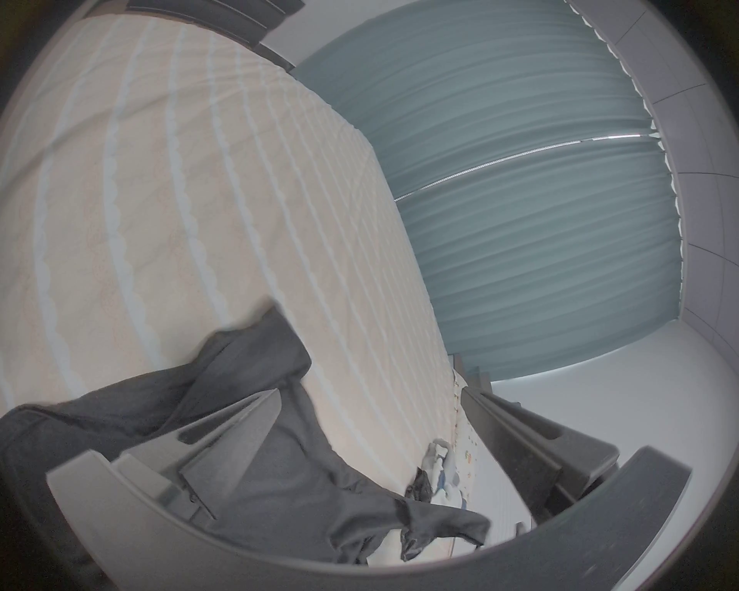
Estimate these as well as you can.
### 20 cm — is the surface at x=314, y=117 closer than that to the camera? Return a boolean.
False

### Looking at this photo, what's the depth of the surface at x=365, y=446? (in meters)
0.294

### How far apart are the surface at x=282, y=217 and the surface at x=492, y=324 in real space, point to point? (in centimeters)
157.4

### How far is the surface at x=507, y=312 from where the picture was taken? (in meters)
1.298

